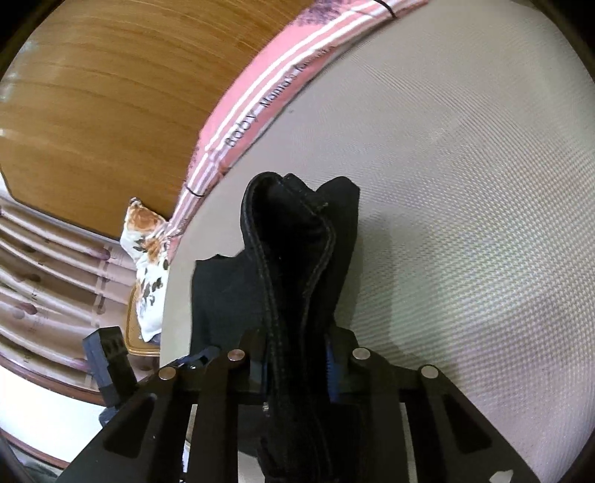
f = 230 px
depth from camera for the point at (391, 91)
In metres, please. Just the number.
0.175

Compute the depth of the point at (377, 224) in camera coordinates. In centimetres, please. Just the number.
15.7

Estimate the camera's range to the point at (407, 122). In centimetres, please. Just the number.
15.3

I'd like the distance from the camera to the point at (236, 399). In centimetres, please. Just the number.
6.2

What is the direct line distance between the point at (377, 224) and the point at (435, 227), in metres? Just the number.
0.045

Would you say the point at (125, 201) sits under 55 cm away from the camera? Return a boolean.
False

